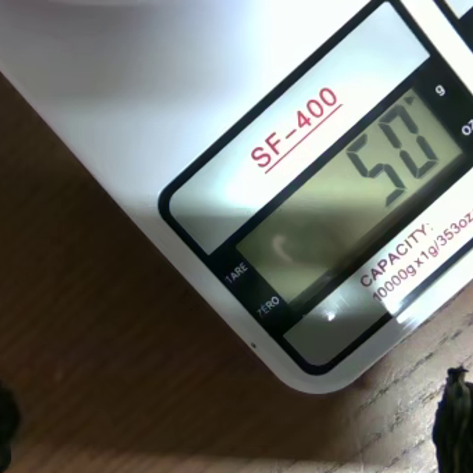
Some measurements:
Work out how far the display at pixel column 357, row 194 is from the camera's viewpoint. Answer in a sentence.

The picture puts the display at pixel column 357, row 194 at a depth of 100 mm.

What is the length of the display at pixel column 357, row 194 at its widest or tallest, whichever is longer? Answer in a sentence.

The estimate for the length of the display at pixel column 357, row 194 is 52 mm.

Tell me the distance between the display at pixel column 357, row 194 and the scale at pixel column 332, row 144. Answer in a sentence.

The actual distance between the display at pixel column 357, row 194 and the scale at pixel column 332, row 144 is close to 12 mm.

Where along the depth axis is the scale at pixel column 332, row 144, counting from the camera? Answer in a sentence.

The camera depth at the scale at pixel column 332, row 144 is 98 mm.

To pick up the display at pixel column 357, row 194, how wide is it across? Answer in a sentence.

The display at pixel column 357, row 194 measures 20 mm across.

